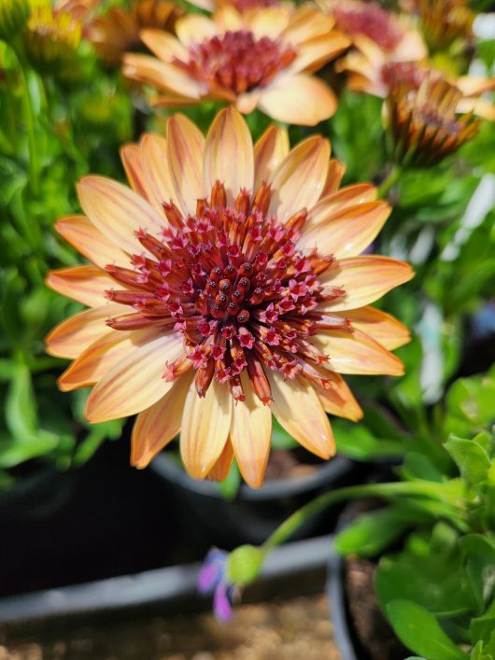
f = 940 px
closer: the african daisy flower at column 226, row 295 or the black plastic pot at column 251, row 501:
the african daisy flower
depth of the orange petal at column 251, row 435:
15.5 cm
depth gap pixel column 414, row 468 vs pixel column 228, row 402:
2.7 cm
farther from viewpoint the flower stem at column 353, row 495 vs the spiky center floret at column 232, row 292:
the flower stem
